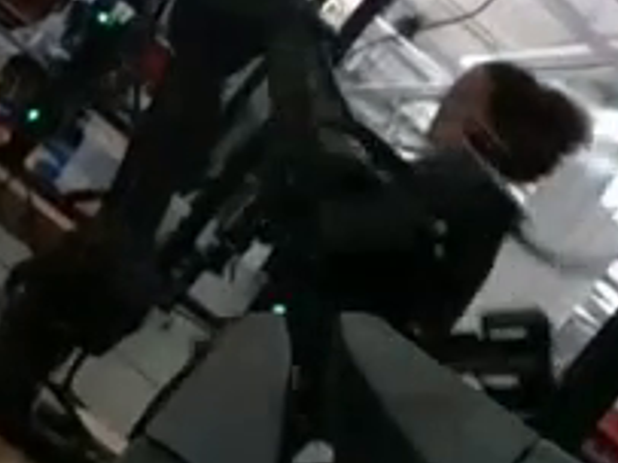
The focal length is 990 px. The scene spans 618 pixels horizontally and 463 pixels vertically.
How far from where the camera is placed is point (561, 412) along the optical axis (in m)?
0.793

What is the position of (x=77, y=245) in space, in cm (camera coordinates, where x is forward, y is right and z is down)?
(72.2, -17.2, 1.0)

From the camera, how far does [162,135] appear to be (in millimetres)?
687

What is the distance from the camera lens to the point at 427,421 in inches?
3.13

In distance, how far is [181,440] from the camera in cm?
7.5

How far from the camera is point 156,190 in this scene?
693mm

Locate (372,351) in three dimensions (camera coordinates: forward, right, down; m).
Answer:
(0.095, 0.006, 0.011)

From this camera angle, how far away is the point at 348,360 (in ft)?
0.308

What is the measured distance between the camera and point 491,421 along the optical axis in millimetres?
80

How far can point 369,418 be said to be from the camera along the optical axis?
0.279ft

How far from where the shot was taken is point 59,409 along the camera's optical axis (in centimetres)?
78.1

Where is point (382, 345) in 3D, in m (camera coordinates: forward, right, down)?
(0.097, 0.007, 0.011)
